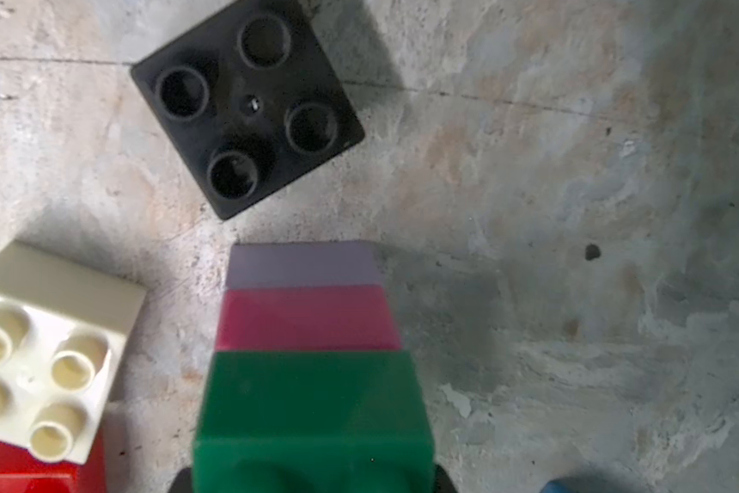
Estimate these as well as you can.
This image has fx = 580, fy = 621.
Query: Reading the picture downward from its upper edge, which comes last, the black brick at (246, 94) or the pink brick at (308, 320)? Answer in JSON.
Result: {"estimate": "the pink brick"}
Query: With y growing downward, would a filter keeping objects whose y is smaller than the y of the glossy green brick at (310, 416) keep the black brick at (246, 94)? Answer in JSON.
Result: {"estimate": "yes"}
